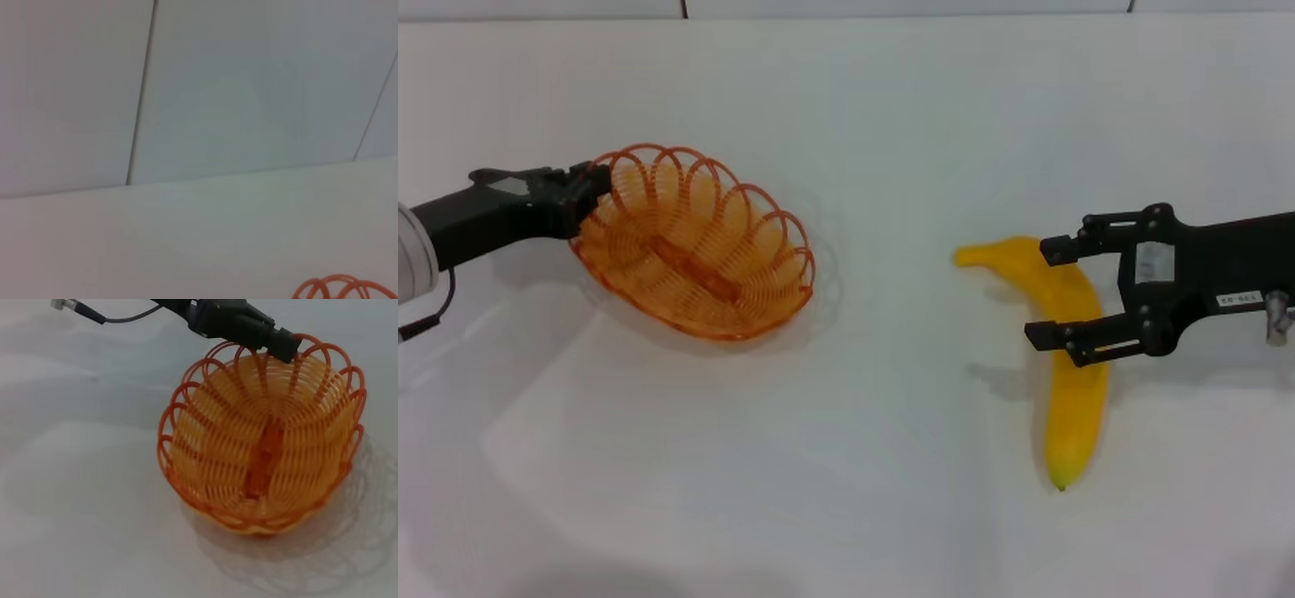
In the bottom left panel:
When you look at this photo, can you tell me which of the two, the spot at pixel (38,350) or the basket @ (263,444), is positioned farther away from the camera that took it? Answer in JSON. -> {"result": "spot at pixel (38,350)"}
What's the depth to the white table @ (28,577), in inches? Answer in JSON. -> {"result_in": 14.0}
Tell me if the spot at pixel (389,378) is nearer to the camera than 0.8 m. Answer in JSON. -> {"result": true}
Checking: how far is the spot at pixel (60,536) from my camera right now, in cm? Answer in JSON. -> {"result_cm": 38.1}
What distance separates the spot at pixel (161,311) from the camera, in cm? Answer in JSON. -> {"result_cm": 66.9}
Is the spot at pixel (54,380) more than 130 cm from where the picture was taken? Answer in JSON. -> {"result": false}
